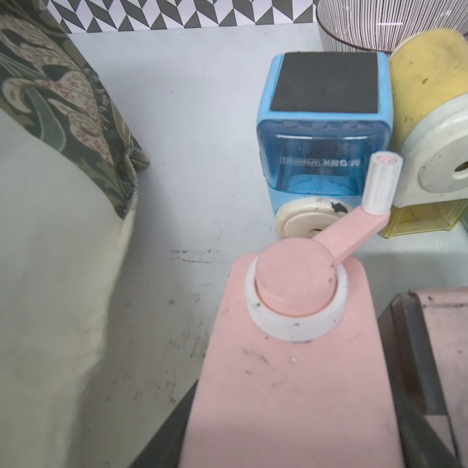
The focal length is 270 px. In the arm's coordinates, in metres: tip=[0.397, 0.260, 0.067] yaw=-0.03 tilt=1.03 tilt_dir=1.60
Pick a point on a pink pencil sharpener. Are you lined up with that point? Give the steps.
Pink pencil sharpener: pixel (290, 362)
Going straight down, the gripper lands at: (278, 387)
Gap right in the image ~ 0.005 m
Gap up in the image ~ 0.003 m
Image right, in the arm's axes = (cos(yaw), sin(yaw)) = (cos(-0.03), sin(-0.03)) = (1.000, -0.030)
Image up, in the arm's axes = (-sin(yaw), cos(yaw)) = (0.030, 1.000)
Move = gap right * image right + gap up * image up = 0.005 * (1.000, -0.030) + 0.003 * (0.030, 1.000) = (0.005, 0.003) m
Target = tip + move = (0.397, 0.260) + (0.005, 0.003) = (0.402, 0.263) m
Length of the move = sqrt(0.005**2 + 0.003**2) = 0.006 m
Lined up (within 0.02 m)? 0.006 < 0.02, so yes
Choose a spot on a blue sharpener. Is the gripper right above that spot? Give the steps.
Blue sharpener: pixel (322, 126)
Going straight down, the gripper lands at: (278, 387)
Gap right in the image ~ 0.022 m
Gap up in the image ~ 0.088 m
Image right, in the arm's axes = (cos(yaw), sin(yaw)) = (cos(-0.03), sin(-0.03)) = (1.000, -0.030)
Image up, in the arm's axes = (-sin(yaw), cos(yaw)) = (0.030, 1.000)
Move = gap right * image right + gap up * image up = 0.022 * (1.000, -0.030) + 0.088 * (0.030, 1.000) = (0.025, 0.087) m
Target = tip + move = (0.397, 0.260) + (0.025, 0.087) = (0.422, 0.347) m
Length of the move = sqrt(0.025**2 + 0.087**2) = 0.091 m
Lined up (within 0.02 m)? 0.091 >= 0.02, so no
